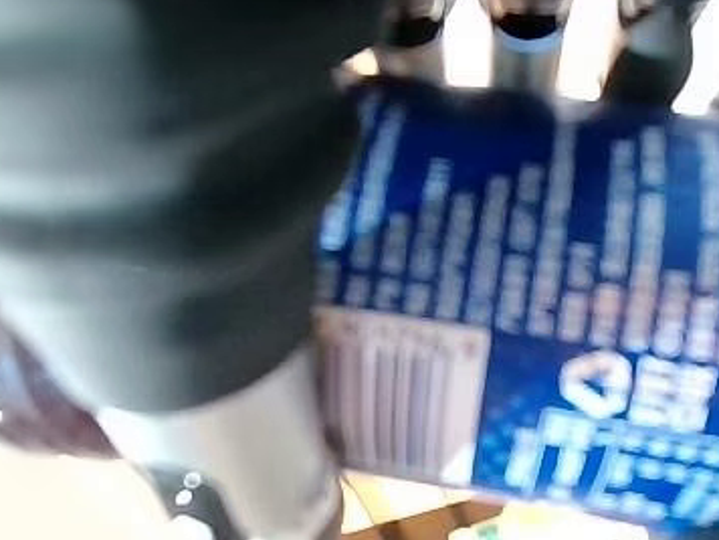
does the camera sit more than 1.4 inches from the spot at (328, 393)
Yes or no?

yes

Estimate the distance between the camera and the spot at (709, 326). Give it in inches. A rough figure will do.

3

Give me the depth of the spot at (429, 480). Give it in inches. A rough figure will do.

4

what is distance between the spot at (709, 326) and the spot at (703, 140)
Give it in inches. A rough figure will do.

1

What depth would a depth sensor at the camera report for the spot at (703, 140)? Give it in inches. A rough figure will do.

3

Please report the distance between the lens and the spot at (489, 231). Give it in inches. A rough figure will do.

3

